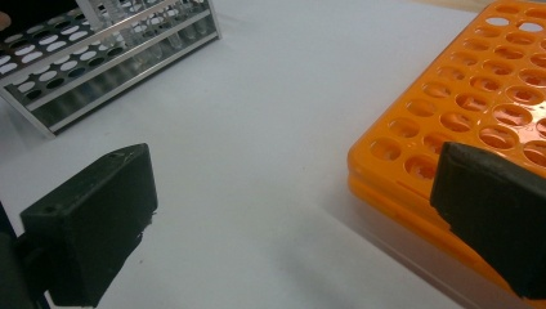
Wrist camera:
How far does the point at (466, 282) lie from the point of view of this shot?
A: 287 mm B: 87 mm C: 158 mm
C
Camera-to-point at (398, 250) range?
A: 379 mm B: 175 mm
B
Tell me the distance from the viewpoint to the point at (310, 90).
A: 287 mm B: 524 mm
A
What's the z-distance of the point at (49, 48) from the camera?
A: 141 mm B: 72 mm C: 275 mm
C
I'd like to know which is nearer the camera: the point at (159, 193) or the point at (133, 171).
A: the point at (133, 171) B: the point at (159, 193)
A
